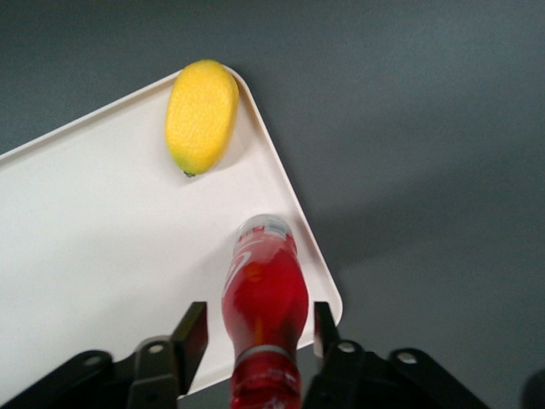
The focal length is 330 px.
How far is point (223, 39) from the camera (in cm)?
25.8
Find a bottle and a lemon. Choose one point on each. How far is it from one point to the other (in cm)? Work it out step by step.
Bottle: pixel (266, 296), depth: about 15.5 cm
Lemon: pixel (203, 102), depth: about 22.3 cm
Difference across the image: about 12.2 cm
Depth difference = 22.3 - 15.5 = 6.8 cm
Straight-line distance = sqrt(difference across the image^2 + depth difference^2) = sqrt(12.2^2 + 6.8^2) = 14.0 cm
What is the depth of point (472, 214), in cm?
30.3
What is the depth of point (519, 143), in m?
0.291
